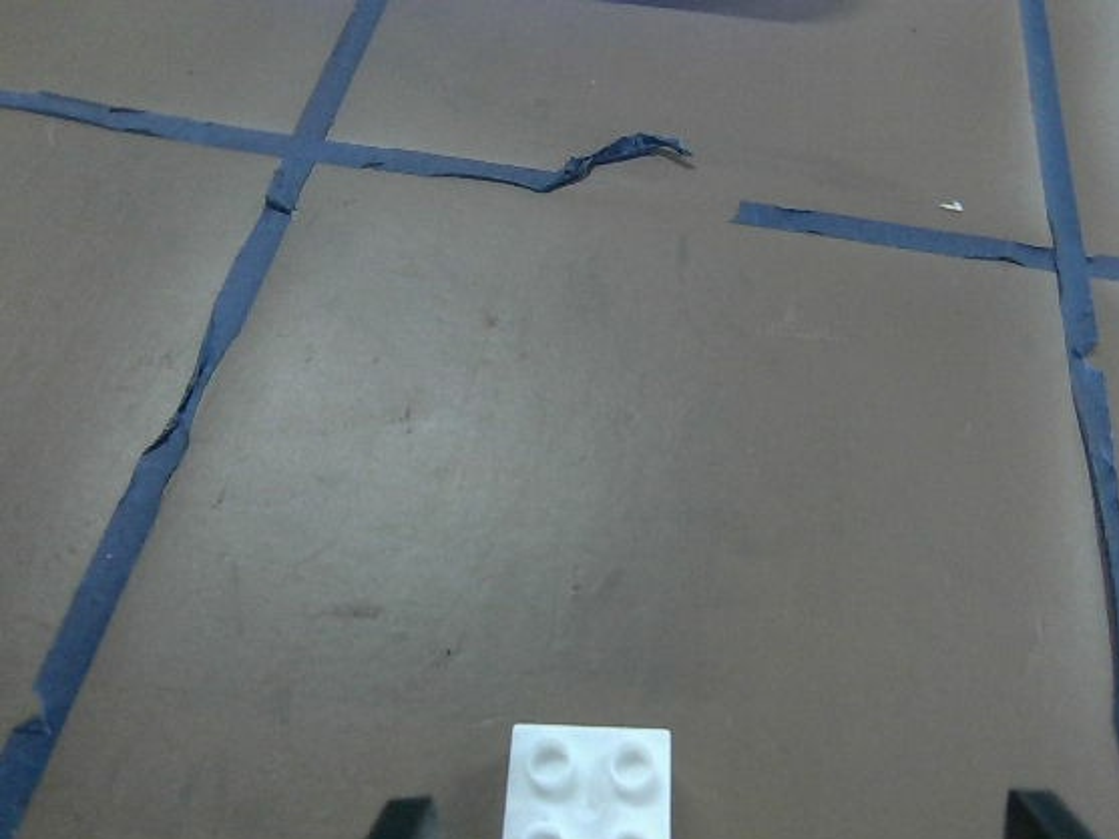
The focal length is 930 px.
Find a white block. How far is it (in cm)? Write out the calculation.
Position in the image: (587, 803)
Endpoints: (505, 815), (669, 821)
Span in the image = √((669 − 505)² + (821 − 815)²) = 164 px
Actual span ≈ 3.1 cm
Depth = focal length × actual span ÷ span in the image = 930 × 3.1 ÷ 164 = 17.6 cm
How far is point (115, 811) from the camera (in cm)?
18.9
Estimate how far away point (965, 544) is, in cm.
23.5
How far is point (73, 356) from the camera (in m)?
0.244
